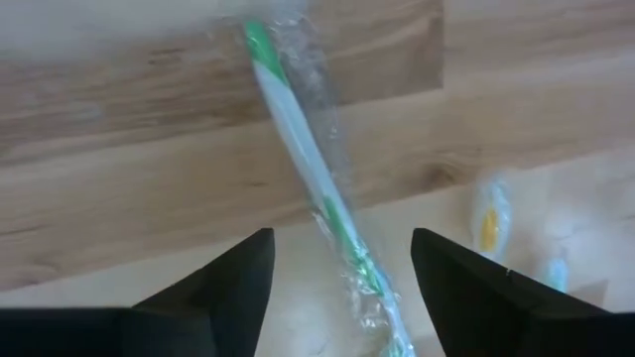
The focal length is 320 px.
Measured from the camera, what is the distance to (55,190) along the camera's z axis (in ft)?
0.35

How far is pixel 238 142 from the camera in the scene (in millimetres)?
113

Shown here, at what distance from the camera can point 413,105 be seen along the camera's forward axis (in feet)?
0.40

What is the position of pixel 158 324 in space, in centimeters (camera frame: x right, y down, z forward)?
(-2.0, 1.8, 4.0)

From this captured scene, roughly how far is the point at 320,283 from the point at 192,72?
0.331ft

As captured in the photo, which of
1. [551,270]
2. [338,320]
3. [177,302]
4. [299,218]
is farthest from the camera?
[551,270]

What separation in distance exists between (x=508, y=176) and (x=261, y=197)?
0.11 m

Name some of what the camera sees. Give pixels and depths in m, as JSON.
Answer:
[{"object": "green toothbrush", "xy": [308, 169], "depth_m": 0.122}]

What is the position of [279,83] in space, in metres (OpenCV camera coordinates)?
(-0.013, -0.032, 0.106)

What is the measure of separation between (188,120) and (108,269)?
6.6cm

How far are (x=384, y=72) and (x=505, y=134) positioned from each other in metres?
0.06

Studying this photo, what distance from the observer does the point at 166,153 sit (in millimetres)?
109

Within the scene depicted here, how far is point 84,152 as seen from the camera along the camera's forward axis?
0.10 metres

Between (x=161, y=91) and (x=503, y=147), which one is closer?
(x=161, y=91)

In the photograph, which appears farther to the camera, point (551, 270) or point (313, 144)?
point (551, 270)

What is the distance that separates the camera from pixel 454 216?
0.15 meters

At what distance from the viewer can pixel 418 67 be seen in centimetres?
11.8

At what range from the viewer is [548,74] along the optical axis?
0.13 meters
